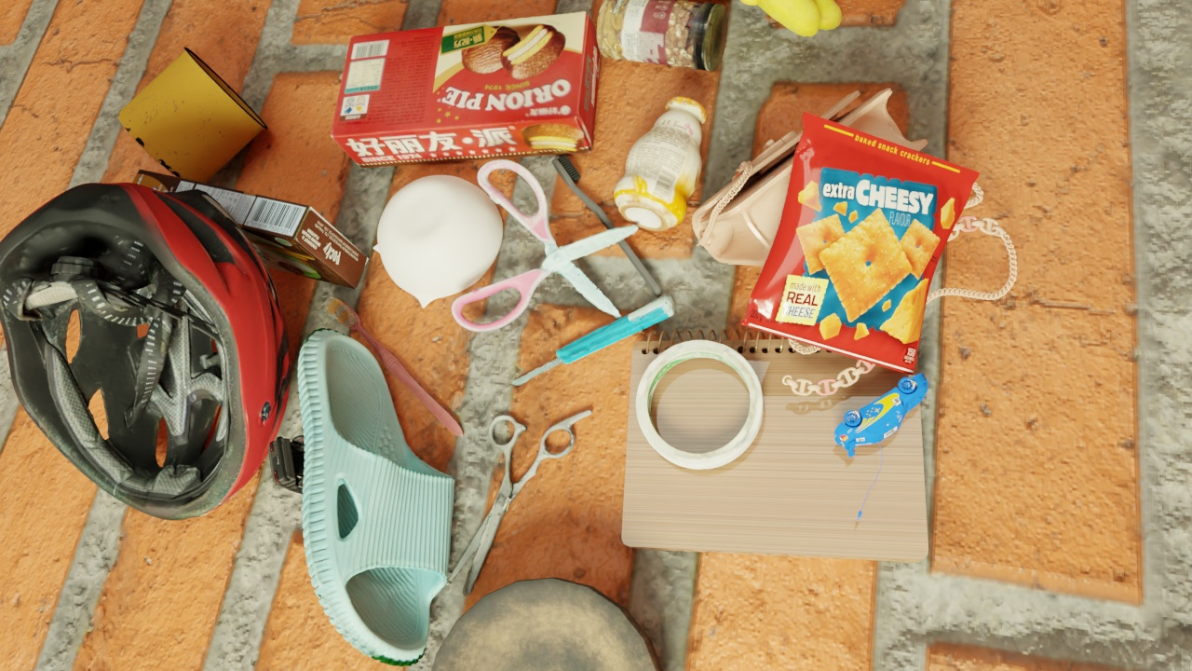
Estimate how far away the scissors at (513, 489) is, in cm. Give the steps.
Edges: (591, 410), (462, 592)
Physical span parallel to the image plane ≈ 17.4 cm
Span in pixels = √((591 - 462)² + (592 - 410)²) = 223 px
Focal length ≈ 850 px
Depth = focal length × physical span / span in pixels = 850 × 17.4 / 223 = 66.3 cm
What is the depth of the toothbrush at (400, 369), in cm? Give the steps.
Edges: (330, 299), (463, 434)
Physical span parallel to the image plane ≈ 16.2 cm
Span in pixels = √((463 - 330)² + (434 - 299)²) = 190 px
Depth = focal length × physical span / span in pixels = 850 × 16.2 / 190 = 72.5 cm
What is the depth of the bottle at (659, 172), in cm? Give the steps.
Edges: (690, 98), (639, 227)
Physical span parallel to the image plane ≈ 11.5 cm
Span in pixels = √((690 - 639)² + (227 - 98)²) = 139 px
Depth = focal length × physical span / span in pixels = 850 × 11.5 / 139 = 70.3 cm
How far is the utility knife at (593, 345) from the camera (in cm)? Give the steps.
Edges: (512, 384), (672, 302)
Physical span parallel to the image plane ≈ 14.7 cm
Span in pixels = √((672 - 512)² + (384 - 302)²) = 180 px
Depth = focal length × physical span / span in pixels = 850 × 14.7 / 180 = 69.4 cm
